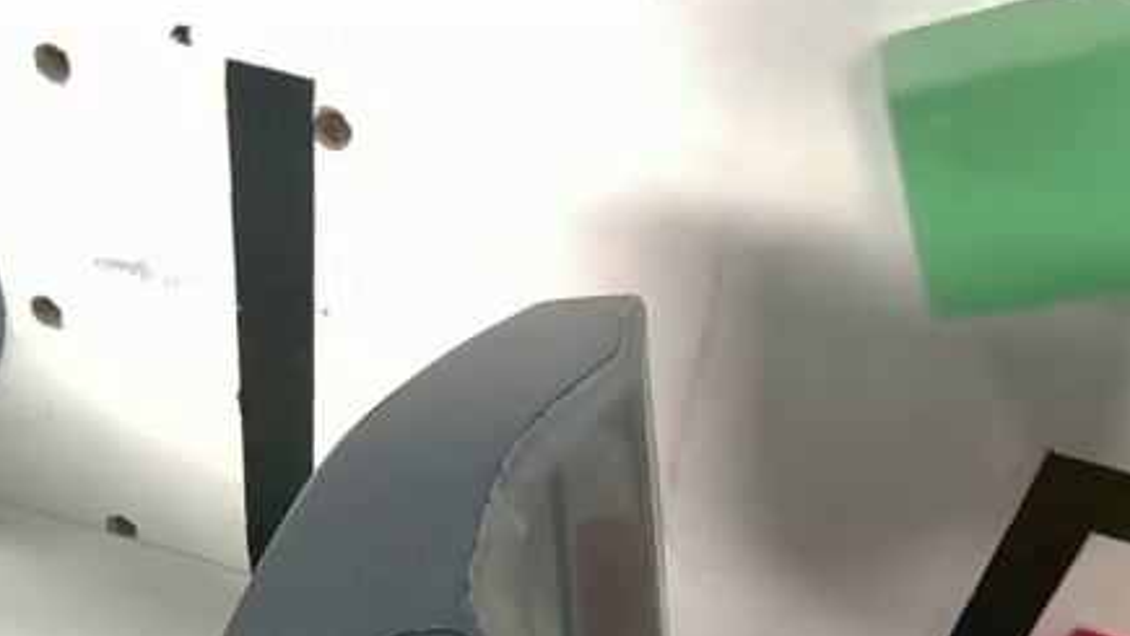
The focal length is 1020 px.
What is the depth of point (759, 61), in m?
0.19
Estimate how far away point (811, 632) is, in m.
0.27
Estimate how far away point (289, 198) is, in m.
0.23
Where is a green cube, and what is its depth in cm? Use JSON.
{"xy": [1035, 107], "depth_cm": 14.8}
